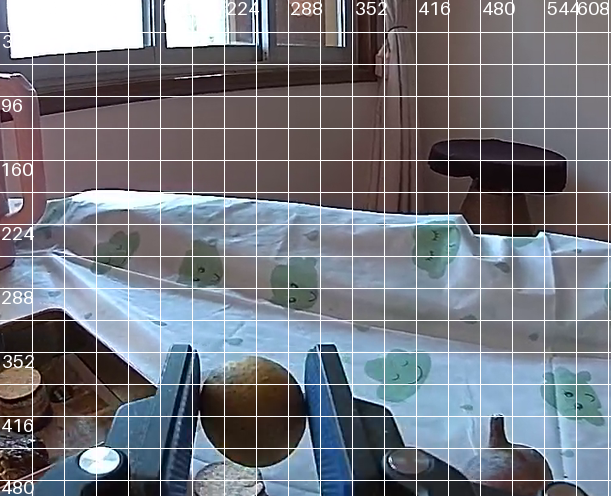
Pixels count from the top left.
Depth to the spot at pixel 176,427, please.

8.8 cm

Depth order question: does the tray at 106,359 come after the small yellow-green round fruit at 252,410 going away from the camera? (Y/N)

Y

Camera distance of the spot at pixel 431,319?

40.6 cm

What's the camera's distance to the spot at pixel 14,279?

46.7 cm

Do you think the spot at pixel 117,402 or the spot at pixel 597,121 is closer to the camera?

The spot at pixel 117,402

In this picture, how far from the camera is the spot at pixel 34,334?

32.2 cm

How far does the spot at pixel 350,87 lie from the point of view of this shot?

224.8 cm

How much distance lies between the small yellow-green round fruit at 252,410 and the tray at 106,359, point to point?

22.2 cm

